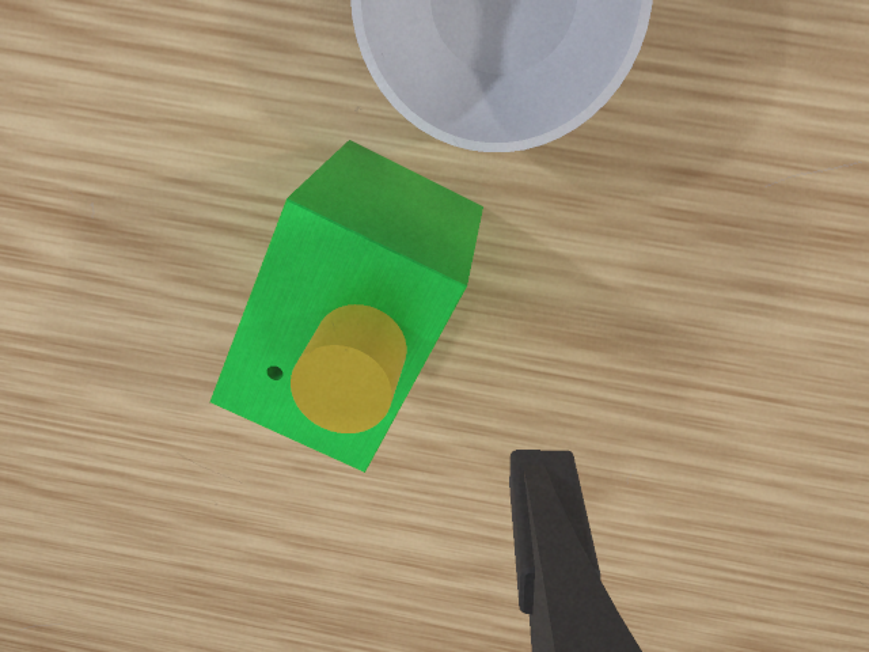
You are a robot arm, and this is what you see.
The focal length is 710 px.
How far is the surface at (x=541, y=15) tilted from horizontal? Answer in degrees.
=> 0
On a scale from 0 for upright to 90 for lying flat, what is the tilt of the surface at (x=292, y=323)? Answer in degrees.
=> 90
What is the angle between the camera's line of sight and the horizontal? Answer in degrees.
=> 62
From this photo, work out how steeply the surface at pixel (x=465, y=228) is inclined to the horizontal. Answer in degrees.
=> 90
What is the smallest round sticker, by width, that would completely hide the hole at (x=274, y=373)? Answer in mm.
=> 5
